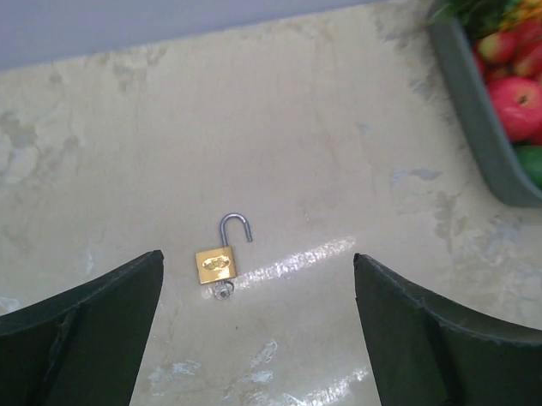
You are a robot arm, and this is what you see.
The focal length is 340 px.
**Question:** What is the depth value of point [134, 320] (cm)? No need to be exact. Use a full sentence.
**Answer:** The distance between the lens and point [134, 320] is 12cm.

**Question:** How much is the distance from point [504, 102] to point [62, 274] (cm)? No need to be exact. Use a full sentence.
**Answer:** As the crow flies, point [504, 102] to point [62, 274] is 50cm.

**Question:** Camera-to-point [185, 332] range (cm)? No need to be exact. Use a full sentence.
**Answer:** In camera coordinates, point [185, 332] has a depth of 31cm.

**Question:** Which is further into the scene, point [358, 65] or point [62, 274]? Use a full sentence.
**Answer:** Between point [62, 274] and point [358, 65], the one that lies farther from the camera is point [358, 65].

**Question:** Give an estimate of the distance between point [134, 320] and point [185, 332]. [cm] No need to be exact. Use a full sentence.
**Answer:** distance from point [134, 320] to point [185, 332] is roughly 22cm

